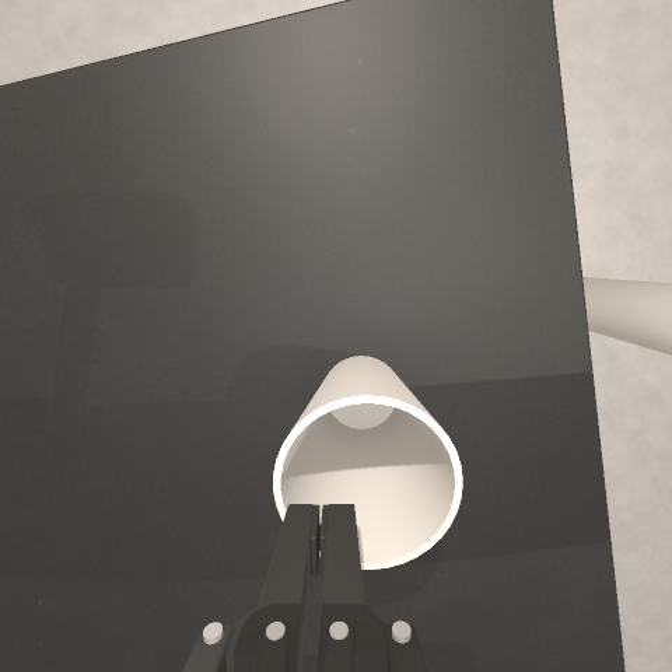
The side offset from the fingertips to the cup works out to 2.4 centimeters to the right.
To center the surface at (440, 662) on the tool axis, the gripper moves 8.0 centimeters to the right and 20.5 centimeters down.
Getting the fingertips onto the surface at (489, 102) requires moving 9.3 centimeters to the right, 18.4 centimeters up and 12.5 centimeters forward.
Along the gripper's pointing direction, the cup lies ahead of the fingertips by 7.7 centimeters.
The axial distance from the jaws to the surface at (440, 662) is 11.5 centimeters.
